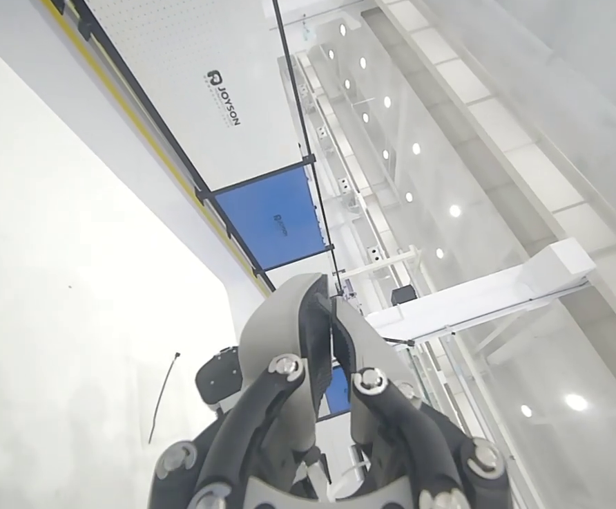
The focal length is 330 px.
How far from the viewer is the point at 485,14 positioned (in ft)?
12.231

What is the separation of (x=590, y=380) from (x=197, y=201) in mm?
4088

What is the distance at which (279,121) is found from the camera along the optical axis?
2.354 meters

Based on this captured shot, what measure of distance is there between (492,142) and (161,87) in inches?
124.16

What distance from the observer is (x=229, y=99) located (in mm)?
2171

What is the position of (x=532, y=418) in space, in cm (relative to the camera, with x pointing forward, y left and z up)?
(362.3, -292.5, -210.8)

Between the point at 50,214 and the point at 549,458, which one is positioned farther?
the point at 549,458

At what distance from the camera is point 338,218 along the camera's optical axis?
5.741m

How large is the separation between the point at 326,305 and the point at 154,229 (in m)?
0.490

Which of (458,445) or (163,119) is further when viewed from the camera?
(163,119)

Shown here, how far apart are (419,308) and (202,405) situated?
2.928 metres

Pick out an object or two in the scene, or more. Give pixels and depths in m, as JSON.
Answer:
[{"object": "thin black strip", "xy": [160, 398], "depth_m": 0.387}]

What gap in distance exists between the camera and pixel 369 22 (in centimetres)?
579.5

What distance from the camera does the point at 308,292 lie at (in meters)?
0.119

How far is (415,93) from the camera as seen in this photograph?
4934 mm

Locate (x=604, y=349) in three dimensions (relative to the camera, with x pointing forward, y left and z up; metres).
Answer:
(2.638, -2.796, -0.872)

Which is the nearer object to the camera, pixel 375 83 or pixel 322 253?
pixel 322 253

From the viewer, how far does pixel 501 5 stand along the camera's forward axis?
349.5cm
